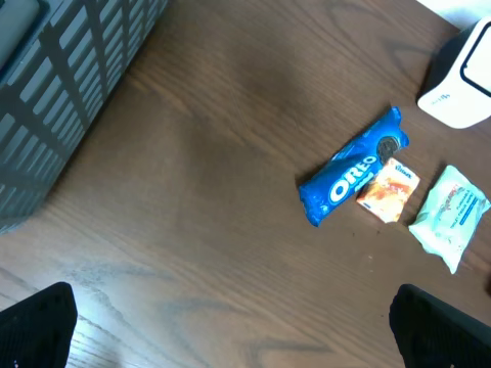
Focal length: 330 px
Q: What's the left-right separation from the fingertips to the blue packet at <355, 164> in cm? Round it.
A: 15 cm right
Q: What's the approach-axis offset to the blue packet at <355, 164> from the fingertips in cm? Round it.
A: 31 cm
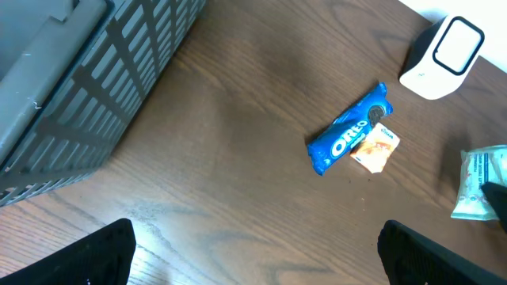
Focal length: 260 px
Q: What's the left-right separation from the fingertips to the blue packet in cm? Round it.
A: 16 cm right
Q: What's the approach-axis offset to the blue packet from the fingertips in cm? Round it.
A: 31 cm
